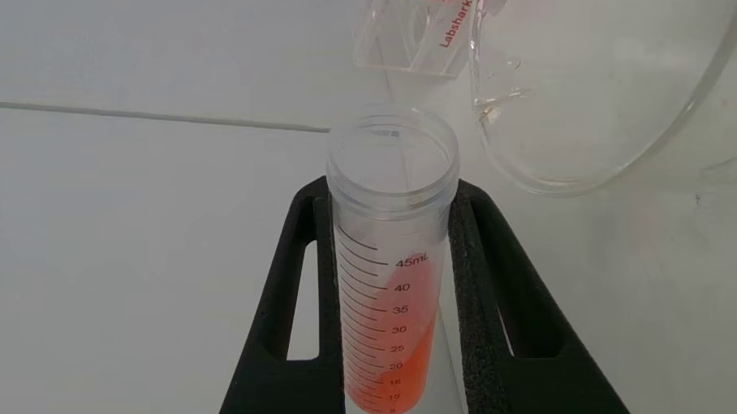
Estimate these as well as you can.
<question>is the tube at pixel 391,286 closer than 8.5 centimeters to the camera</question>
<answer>no</answer>
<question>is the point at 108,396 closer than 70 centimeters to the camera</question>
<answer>yes</answer>
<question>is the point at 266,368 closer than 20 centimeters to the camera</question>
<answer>yes</answer>
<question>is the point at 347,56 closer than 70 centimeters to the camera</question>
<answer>yes</answer>
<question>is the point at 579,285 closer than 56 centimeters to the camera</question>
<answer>yes</answer>
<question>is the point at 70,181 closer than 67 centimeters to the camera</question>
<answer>yes</answer>
